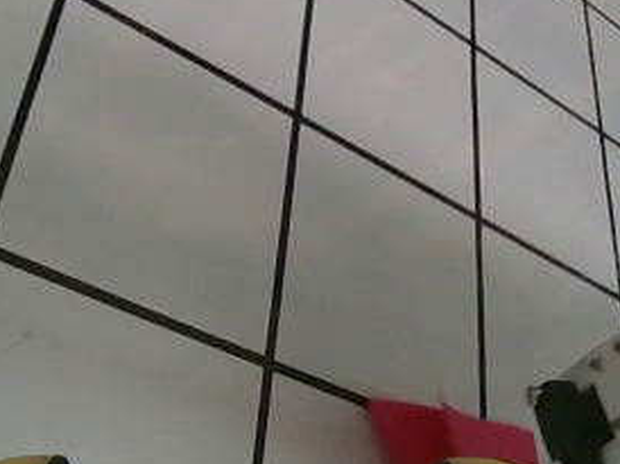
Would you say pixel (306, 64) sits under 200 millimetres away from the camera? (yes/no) no
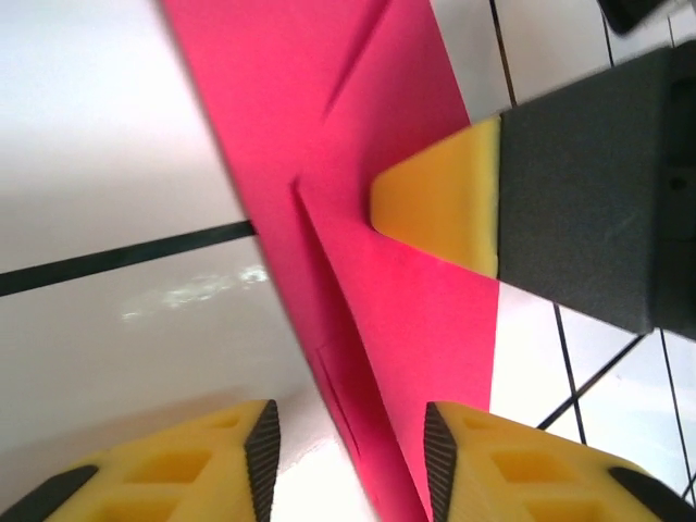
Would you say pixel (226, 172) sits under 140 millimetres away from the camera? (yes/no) yes
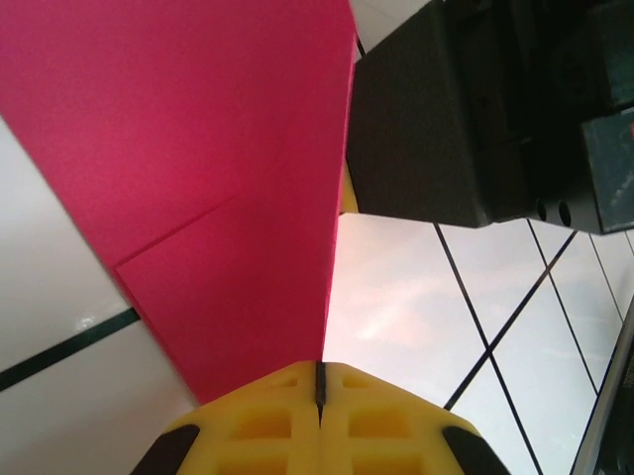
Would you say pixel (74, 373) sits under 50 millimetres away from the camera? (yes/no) no
